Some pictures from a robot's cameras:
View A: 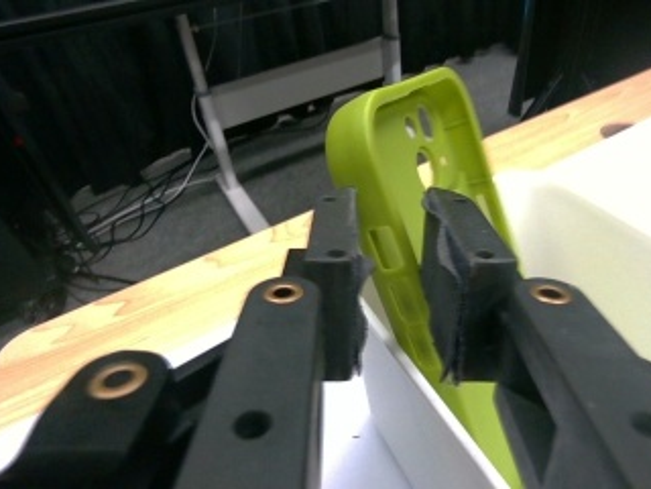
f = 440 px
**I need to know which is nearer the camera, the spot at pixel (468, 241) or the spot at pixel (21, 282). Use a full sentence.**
For the spot at pixel (468, 241) versus the spot at pixel (21, 282), closer to the camera is the spot at pixel (468, 241).

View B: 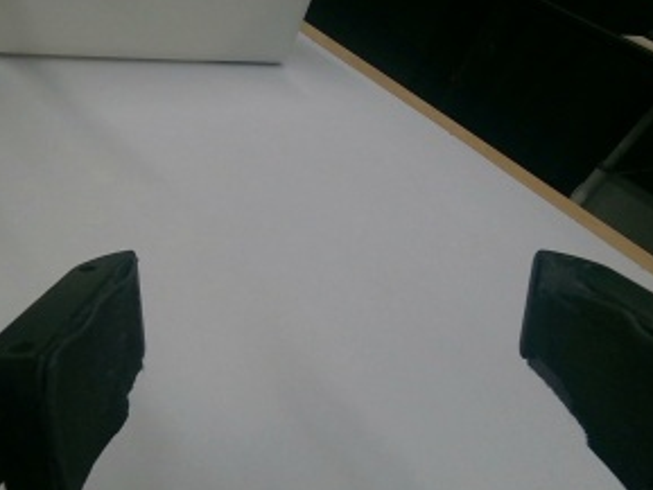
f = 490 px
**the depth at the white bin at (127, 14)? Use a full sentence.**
The distance from the camera to the white bin at (127, 14) is 0.33 m.

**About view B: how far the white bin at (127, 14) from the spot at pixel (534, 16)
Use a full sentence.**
distance from the white bin at (127, 14) to the spot at pixel (534, 16) is roughly 1.01 m

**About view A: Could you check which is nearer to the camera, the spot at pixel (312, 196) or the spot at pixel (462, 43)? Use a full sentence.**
In the comparison between the spot at pixel (312, 196) and the spot at pixel (462, 43), the closer to the camera is the spot at pixel (312, 196).

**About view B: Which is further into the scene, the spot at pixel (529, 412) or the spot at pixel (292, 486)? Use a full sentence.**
Ranking the spot at pixel (529, 412) and the spot at pixel (292, 486) by depth, the farther comes out as the spot at pixel (529, 412).

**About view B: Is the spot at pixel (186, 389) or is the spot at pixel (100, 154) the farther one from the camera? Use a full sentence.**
Of the spot at pixel (186, 389) and the spot at pixel (100, 154), the more distant from the viewpoint is the spot at pixel (100, 154).

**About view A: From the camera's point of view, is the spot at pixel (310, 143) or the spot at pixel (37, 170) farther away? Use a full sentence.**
From the camera's viewpoint, the farther of the spot at pixel (37, 170) and the spot at pixel (310, 143) is the spot at pixel (310, 143).

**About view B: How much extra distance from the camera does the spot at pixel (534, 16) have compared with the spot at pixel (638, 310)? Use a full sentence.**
Compared with the spot at pixel (638, 310), the spot at pixel (534, 16) is farther from the lens by 1.01 m.

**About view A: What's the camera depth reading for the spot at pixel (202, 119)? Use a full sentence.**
The distance between the lens and the spot at pixel (202, 119) is 1.56 m.

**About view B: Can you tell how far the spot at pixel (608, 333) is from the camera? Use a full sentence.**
The spot at pixel (608, 333) lies at roughly 0.08 m from the camera.

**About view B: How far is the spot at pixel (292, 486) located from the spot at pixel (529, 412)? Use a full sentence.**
In the real scene, the spot at pixel (292, 486) and the spot at pixel (529, 412) are separated by 0.13 m, point to point.

